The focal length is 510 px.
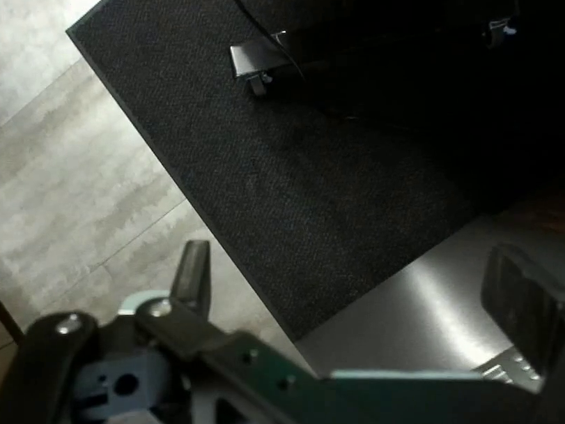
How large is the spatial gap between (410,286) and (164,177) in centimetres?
65.7

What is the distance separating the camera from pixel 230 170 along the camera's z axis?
1277mm

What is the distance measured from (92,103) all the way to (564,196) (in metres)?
1.10

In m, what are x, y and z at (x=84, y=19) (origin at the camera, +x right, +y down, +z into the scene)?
(-0.510, -0.497, 1.283)

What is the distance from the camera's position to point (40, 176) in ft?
4.38

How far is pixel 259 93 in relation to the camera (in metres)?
1.24

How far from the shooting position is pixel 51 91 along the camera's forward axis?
51.68 inches

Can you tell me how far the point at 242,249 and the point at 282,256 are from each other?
0.339 ft

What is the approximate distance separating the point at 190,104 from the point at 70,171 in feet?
1.23

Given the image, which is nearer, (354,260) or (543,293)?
(543,293)

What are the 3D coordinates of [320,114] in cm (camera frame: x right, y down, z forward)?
(9.0, -23.8, 124.6)

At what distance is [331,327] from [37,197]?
84.6cm

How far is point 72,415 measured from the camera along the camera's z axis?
0.286ft

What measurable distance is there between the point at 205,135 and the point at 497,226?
0.70m

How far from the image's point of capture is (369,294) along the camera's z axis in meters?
1.20

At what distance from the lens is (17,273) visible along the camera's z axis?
136.1cm

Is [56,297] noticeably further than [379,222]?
Yes

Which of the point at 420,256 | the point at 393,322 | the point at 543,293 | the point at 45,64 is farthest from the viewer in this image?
the point at 45,64

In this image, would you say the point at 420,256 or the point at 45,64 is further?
the point at 45,64

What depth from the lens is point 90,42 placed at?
50.70 inches

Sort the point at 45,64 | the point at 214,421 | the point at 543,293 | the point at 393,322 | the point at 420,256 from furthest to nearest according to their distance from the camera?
the point at 45,64 > the point at 420,256 > the point at 393,322 > the point at 543,293 > the point at 214,421

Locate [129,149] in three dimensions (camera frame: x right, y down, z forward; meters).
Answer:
(-0.399, -0.162, 1.304)

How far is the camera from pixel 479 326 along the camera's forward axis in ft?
2.24
